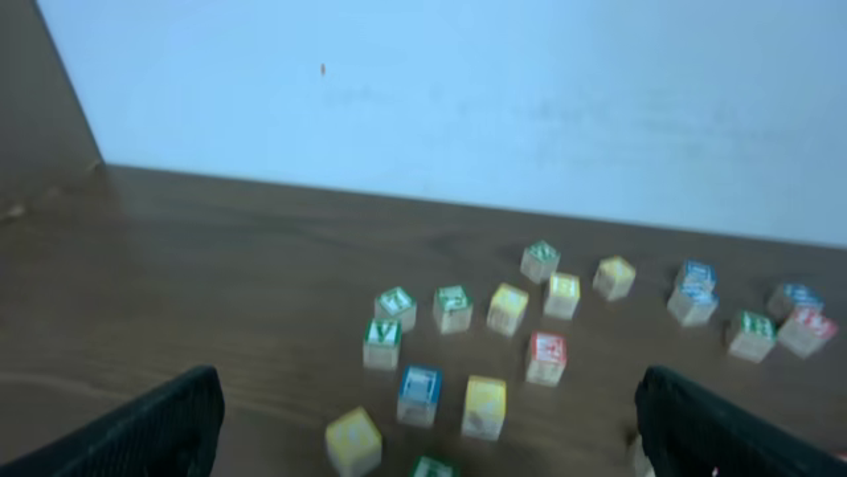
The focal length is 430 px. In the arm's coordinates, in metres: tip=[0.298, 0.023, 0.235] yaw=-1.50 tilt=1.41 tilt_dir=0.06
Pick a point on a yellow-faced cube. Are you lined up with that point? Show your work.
Yellow-faced cube: at (510, 300)
Where the gripper would land if it went straight down: below the picture
Error right in the picture ~ 0.098 m
Error up in the picture ~ 0.253 m
Picture right, in the arm's axes = (cos(yaw), sin(yaw)) = (cos(-1.50), sin(-1.50)) = (0.071, -0.997)
Picture up, in the arm's axes = (-sin(yaw), cos(yaw)) = (0.997, 0.071)
Move = error right * picture right + error up * picture up = 0.098 * (0.071, -0.997) + 0.253 * (0.997, 0.071) = (0.259, -0.080) m
Target = tip + move = (0.298, 0.023) + (0.259, -0.080) = (0.557, -0.057) m
Distance to move = sqrt(0.259**2 + (-0.080)**2) = 0.271 m
Lined up (within 0.02 m)? 0.271 >= 0.02, so no
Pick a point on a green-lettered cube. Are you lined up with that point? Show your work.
Green-lettered cube: at (395, 305)
Where the gripper would land if it went straight down: below the picture
Error right in the picture ~ -0.013 m
Error up in the picture ~ 0.238 m
Picture right, in the arm's axes = (cos(yaw), sin(yaw)) = (cos(-1.50), sin(-1.50)) = (0.071, -0.997)
Picture up, in the arm's axes = (-sin(yaw), cos(yaw)) = (0.997, 0.071)
Move = error right * picture right + error up * picture up = -0.013 * (0.071, -0.997) + 0.238 * (0.997, 0.071) = (0.236, 0.030) m
Target = tip + move = (0.298, 0.023) + (0.236, 0.030) = (0.534, 0.053) m
Distance to move = sqrt(0.236**2 + 0.030**2) = 0.238 m
Lined up (within 0.02 m)? 0.238 >= 0.02, so no
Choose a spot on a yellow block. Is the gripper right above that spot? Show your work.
Yellow block: at (486, 390)
Where the gripper would land if it went straight down: below the picture
Error right in the picture ~ 0.065 m
Error up in the picture ~ 0.150 m
Picture right, in the arm's axes = (cos(yaw), sin(yaw)) = (cos(-1.50), sin(-1.50)) = (0.071, -0.997)
Picture up, in the arm's axes = (-sin(yaw), cos(yaw)) = (0.997, 0.071)
Move = error right * picture right + error up * picture up = 0.065 * (0.071, -0.997) + 0.150 * (0.997, 0.071) = (0.154, -0.054) m
Target = tip + move = (0.298, 0.023) + (0.154, -0.054) = (0.452, -0.031) m
Distance to move = sqrt(0.154**2 + (-0.054)**2) = 0.163 m
Lined up (within 0.02 m)? 0.163 >= 0.02, so no
